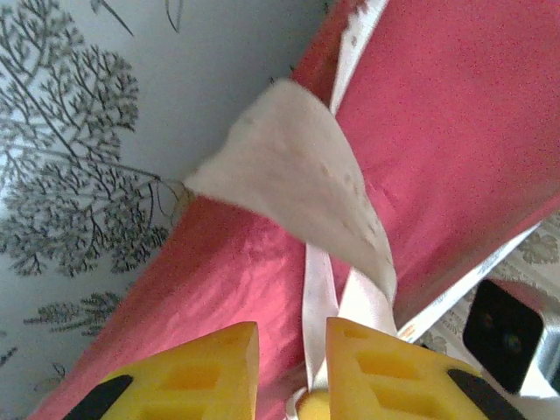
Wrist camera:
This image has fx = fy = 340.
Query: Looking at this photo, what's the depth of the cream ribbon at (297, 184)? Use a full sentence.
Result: The estimated depth of the cream ribbon at (297, 184) from the camera is 9.7 centimetres.
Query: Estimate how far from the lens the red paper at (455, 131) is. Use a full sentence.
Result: The range from the camera to the red paper at (455, 131) is 14.1 centimetres.
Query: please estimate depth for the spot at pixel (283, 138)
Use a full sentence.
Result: From the viewpoint of this photo, the spot at pixel (283, 138) is 9.6 centimetres away.
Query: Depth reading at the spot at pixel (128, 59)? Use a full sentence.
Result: The spot at pixel (128, 59) has a depth from the camera of 7.9 centimetres.
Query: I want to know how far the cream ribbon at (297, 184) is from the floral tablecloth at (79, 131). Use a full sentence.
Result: In the real scene, the cream ribbon at (297, 184) and the floral tablecloth at (79, 131) are separated by 5.7 centimetres, point to point.
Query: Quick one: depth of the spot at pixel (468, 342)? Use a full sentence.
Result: The distance from the camera to the spot at pixel (468, 342) is 17.8 centimetres.
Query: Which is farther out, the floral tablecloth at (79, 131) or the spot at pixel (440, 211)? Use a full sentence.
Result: Between the floral tablecloth at (79, 131) and the spot at pixel (440, 211), the object deeper in the scene is the spot at pixel (440, 211).
